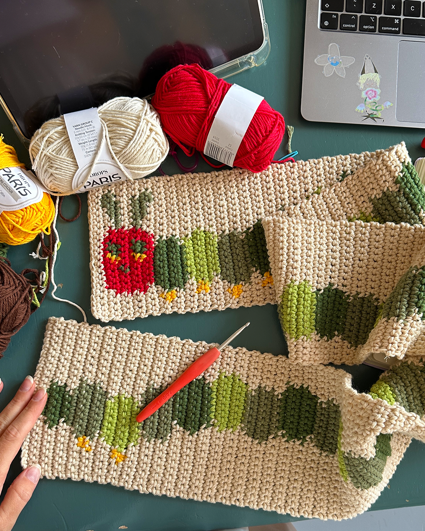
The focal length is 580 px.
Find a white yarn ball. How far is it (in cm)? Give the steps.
Pixel: (122, 139)
Opposite edges: (31, 161), (161, 127)
Span in the image = sqrt((161 - 31)^2 + (161 - 127)^2) = 134 px
Actual span: about 12.6 cm
Distance = focal length * actual span / span in the image = 580 * 12.6 / 134 = 54.5 cm
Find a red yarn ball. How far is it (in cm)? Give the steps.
Pixel: (200, 109)
Opposite edges: (157, 86), (277, 149)
Span in the image = sqrt((277 - 157)^2 + (149 - 86)^2) = 136 px
Actual span: about 12.9 cm
Distance = focal length * actual span / span in the image = 580 * 12.9 / 136 = 55.0 cm
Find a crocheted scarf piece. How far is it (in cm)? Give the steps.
Pixel: (226, 228)
Opposite edges: (91, 268), (415, 172)
Span in the image = sqrt((415 - 91)^2 + (268 - 172)^2) = 338 px
Actual span: about 34.1 cm
Distance = focal length * actual span / span in the image = 580 * 34.1 / 338 = 58.5 cm
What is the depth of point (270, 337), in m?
0.587
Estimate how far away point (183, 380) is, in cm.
56.8
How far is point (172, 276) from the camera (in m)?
0.583
